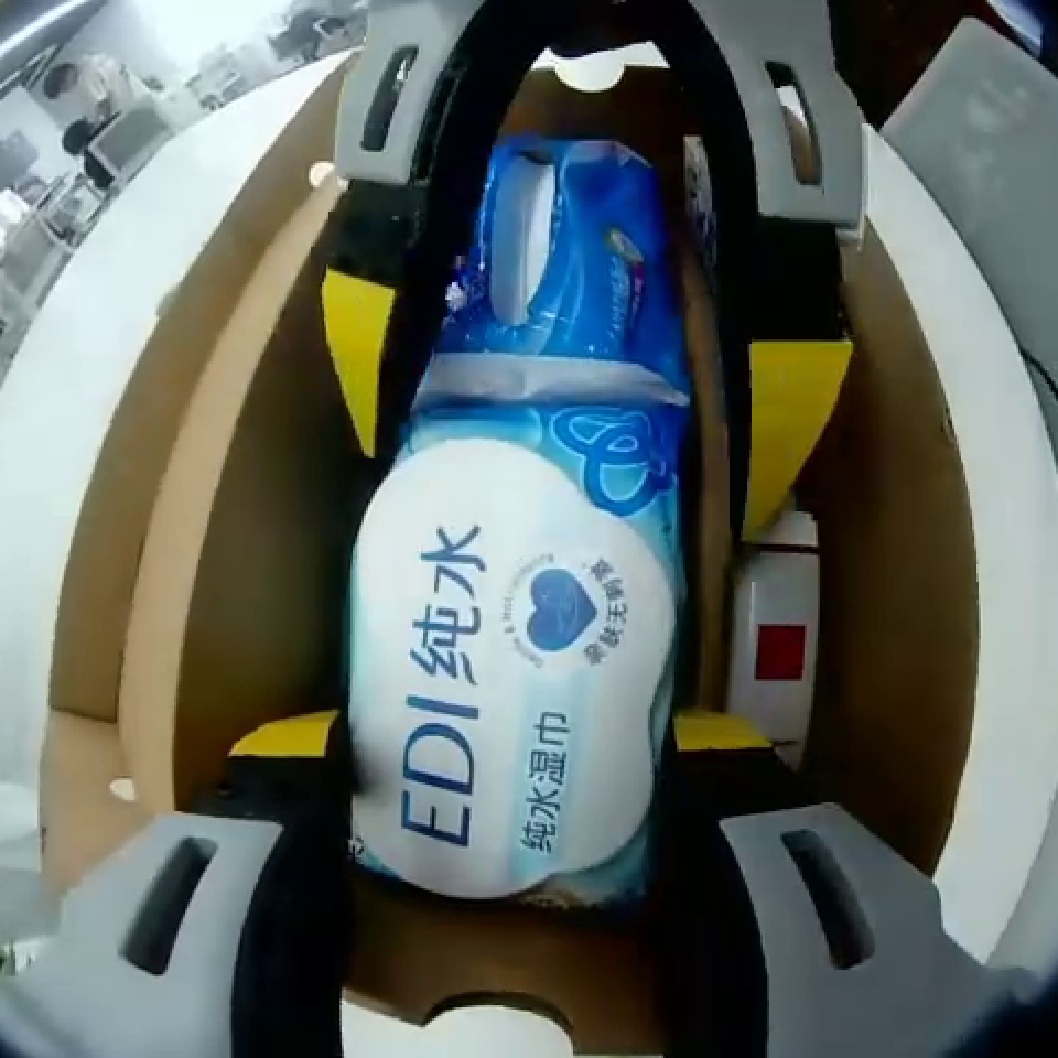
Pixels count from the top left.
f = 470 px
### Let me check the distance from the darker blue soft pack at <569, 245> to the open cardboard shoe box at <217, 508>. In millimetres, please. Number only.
118

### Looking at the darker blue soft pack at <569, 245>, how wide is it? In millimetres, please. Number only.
75

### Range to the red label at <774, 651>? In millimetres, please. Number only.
106

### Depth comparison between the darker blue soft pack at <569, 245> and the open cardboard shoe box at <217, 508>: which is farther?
darker blue soft pack

